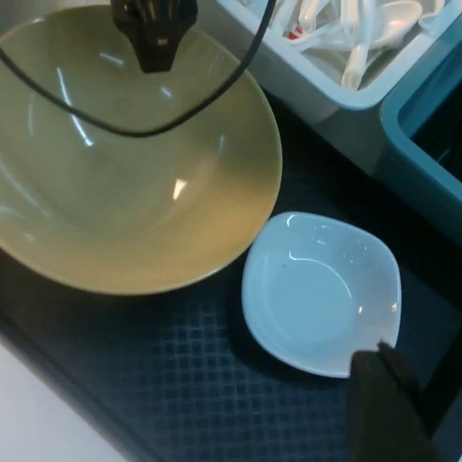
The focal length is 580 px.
distance camera the white dish at [322, 276]
Answer in cm.
46.8
If I drew a straight line from the black tray at [157, 361] to the white dish at [322, 276], how long would it be (cm)?
14.8
Can I get the width of the white dish at [322, 276] (cm)?
12.3
